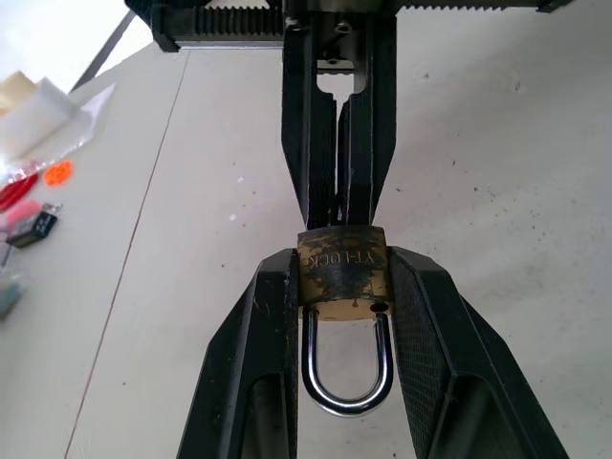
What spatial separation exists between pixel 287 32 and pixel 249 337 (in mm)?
84

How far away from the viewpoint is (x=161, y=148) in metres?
0.373

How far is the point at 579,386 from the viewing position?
0.121 meters

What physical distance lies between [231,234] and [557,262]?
0.177 metres

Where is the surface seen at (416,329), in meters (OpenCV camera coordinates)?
(0.021, 0.019, 0.072)

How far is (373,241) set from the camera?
0.306 ft

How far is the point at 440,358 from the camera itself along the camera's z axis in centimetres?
6.1

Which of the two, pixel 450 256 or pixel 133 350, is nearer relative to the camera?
pixel 450 256

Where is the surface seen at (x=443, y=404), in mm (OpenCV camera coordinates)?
(22, 28, 61)

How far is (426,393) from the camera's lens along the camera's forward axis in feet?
0.218

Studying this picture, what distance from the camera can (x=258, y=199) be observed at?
25.2 cm

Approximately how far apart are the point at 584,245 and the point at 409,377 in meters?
0.112

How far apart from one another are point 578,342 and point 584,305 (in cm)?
1.4

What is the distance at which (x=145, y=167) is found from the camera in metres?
0.365

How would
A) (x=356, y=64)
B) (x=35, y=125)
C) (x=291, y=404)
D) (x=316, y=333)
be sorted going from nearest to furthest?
1. (x=291, y=404)
2. (x=316, y=333)
3. (x=356, y=64)
4. (x=35, y=125)

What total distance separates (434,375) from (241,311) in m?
0.037

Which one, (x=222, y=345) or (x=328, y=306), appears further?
(x=328, y=306)

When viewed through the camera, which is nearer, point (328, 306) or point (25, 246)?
point (328, 306)

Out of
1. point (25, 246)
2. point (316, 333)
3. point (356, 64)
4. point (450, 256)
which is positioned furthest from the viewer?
point (25, 246)

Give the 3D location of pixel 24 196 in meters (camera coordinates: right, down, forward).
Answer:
(-0.360, -0.044, 0.476)

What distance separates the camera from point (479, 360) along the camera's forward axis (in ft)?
0.198

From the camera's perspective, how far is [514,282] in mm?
148
